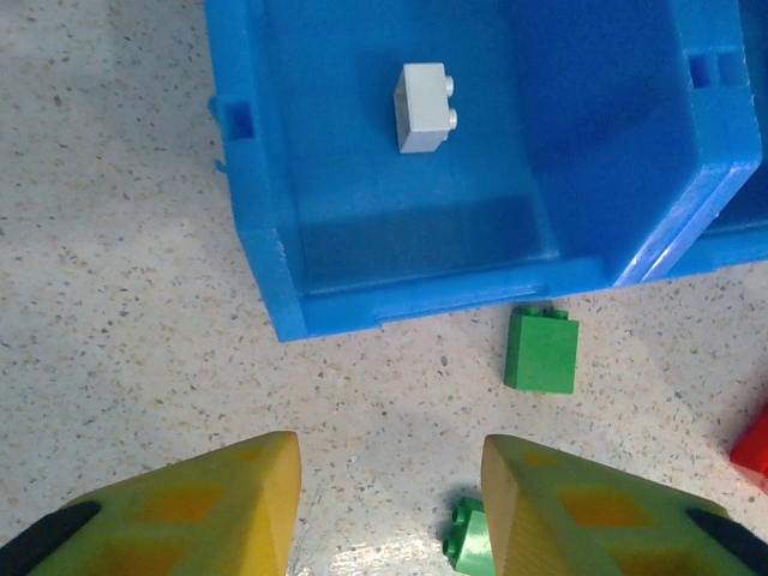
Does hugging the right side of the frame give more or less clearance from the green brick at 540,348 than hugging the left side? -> less
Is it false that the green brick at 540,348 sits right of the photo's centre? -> no
